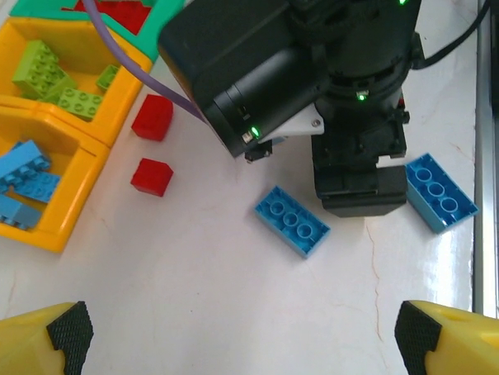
Distance from the claw tips to the blue lego at (292, 221) is estimated at 207 millimeters.
